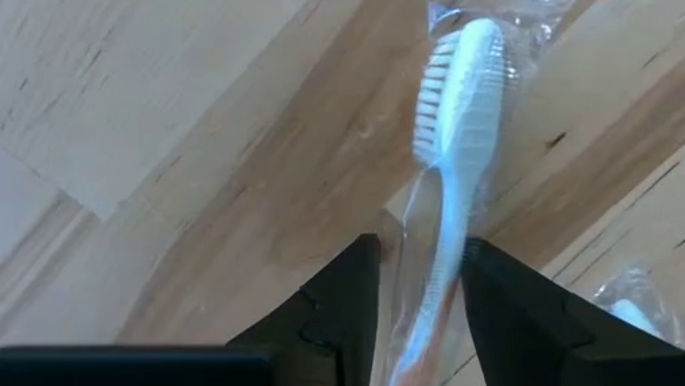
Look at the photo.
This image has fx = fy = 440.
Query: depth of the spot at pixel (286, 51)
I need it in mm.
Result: 93 millimeters
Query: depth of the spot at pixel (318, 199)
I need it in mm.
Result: 104 millimeters
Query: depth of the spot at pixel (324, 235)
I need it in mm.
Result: 107 millimeters
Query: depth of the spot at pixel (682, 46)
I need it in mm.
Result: 94 millimeters
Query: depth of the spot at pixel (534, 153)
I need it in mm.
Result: 101 millimeters
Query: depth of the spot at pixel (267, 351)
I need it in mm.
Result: 37 millimeters
